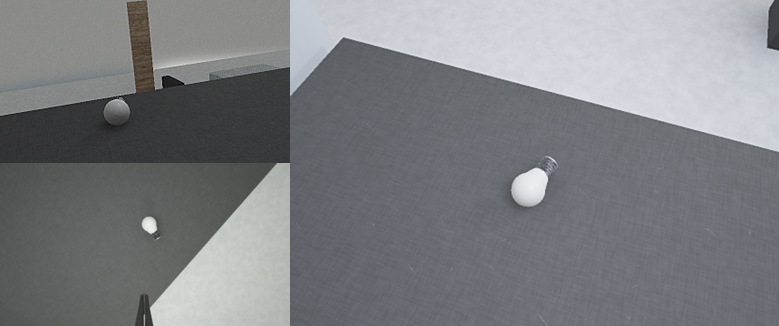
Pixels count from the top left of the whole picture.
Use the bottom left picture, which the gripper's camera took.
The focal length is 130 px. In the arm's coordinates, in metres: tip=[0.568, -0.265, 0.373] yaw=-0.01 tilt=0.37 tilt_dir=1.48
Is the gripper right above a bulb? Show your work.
Bulb: pixel (151, 226)
Where the gripper would land: (142, 257)
Gap right in the picture ≈ 0.029 m
Gap up in the picture ≈ 0.104 m
Picture right, in the arm's axes = (cos(yaw), sin(yaw)) = (cos(-0.01), sin(-0.01)) = (1.000, -0.010)
Picture up, in the arm's axes = (-sin(yaw), cos(yaw)) = (0.010, 1.000)
Move = gap right × picture right + gap up × picture up = 0.029 × (1.000, -0.010) + 0.104 × (0.010, 1.000) = (0.030, 0.104) m
Goal = tip + move = (0.568, -0.265) + (0.030, 0.104) = (0.598, -0.161) m
Length of the move = √(0.030² + 0.104²) = 0.108 m
Lined up (within 0.02 m)? 0.108 ≥ 0.02, so no
